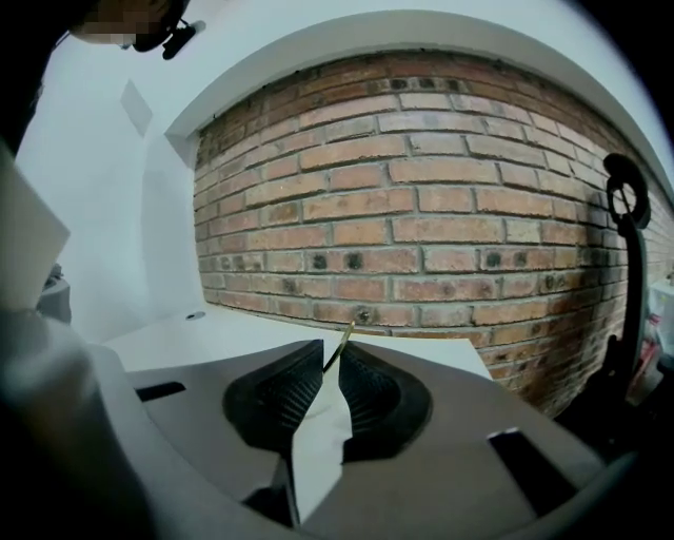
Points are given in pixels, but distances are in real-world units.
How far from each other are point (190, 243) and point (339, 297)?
595 millimetres

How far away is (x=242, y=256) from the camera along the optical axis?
0.419 metres

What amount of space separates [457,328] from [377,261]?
0.762 ft

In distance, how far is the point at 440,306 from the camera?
288 millimetres

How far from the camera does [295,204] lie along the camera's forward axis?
13.63 inches

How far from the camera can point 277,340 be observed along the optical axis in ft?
1.031

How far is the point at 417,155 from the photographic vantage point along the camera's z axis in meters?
0.255

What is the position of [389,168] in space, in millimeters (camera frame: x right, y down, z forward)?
(107, -195, 277)

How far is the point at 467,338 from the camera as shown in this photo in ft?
0.905

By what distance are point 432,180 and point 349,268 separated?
0.796 feet

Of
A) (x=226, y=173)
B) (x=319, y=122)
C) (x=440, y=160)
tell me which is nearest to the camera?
(x=440, y=160)

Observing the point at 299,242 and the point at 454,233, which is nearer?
the point at 454,233

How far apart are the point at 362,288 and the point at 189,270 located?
627 mm

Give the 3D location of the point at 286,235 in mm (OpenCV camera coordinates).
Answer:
(-114, -74, 365)

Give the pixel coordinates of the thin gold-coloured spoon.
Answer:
(343, 340)

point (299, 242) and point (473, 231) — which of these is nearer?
point (473, 231)

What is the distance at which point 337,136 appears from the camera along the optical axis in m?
0.293

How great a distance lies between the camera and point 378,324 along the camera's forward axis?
33.4cm
